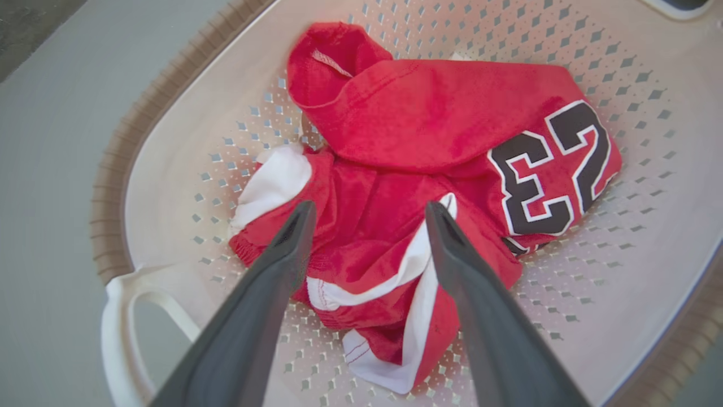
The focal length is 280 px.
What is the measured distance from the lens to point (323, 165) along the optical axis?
6.35 inches

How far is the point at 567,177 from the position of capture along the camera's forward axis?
0.568ft

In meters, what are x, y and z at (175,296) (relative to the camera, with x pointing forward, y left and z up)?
(0.117, 0.080, -0.045)

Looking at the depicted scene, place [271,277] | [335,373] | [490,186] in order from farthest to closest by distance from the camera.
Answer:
[490,186] → [335,373] → [271,277]

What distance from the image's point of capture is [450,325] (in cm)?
15.5

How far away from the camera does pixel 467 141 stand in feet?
0.616

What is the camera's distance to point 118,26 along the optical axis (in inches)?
11.50

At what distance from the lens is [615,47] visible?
15.7 centimetres

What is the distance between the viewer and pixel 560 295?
0.502 ft

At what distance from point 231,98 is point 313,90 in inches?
1.84

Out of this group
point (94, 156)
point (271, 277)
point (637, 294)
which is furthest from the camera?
point (94, 156)

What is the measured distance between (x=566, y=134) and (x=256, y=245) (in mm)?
205

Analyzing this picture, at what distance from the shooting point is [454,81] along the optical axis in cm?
20.6

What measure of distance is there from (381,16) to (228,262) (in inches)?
7.39

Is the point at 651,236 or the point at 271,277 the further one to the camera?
the point at 651,236

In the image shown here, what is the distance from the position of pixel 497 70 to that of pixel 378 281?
17.5 cm

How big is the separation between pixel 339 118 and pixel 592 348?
17.3 centimetres

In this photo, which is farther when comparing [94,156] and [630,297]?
[94,156]

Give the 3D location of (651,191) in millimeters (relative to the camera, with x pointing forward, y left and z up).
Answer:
(149, -166, 1)

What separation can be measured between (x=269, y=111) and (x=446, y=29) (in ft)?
0.510

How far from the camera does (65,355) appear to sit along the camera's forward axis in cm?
23.0

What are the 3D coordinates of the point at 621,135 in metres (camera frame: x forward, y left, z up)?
(0.178, -0.175, 0.039)

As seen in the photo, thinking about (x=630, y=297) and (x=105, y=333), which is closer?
(x=105, y=333)
